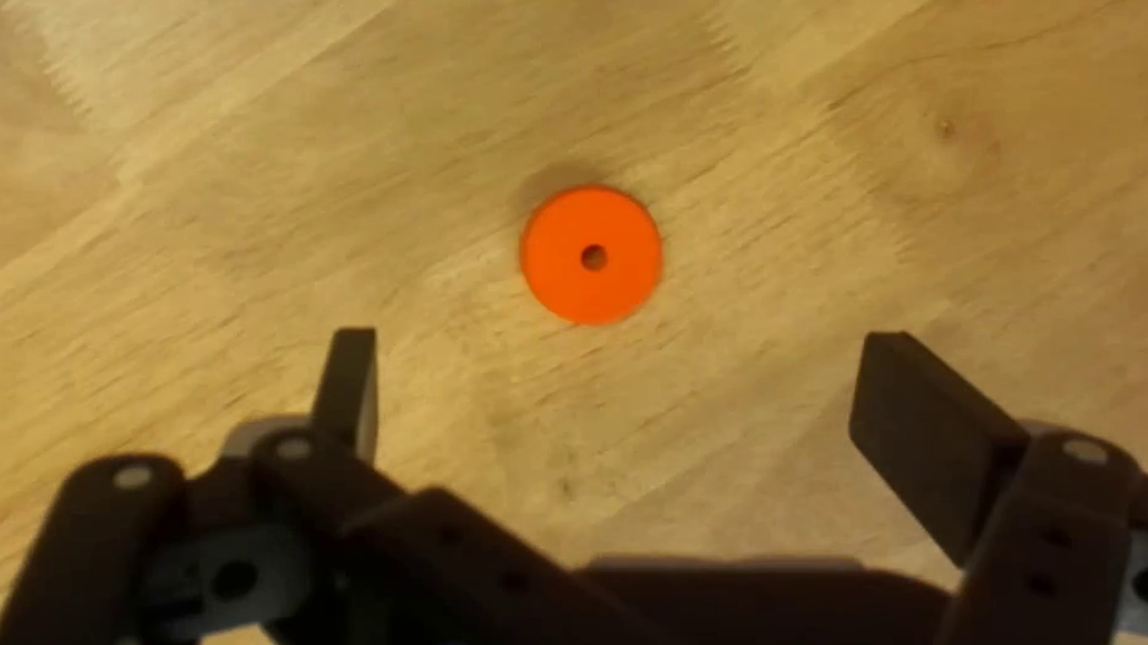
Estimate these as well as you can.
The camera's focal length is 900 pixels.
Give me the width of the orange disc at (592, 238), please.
Approx. 1.4 in.
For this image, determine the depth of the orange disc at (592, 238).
Approx. 9.3 in.
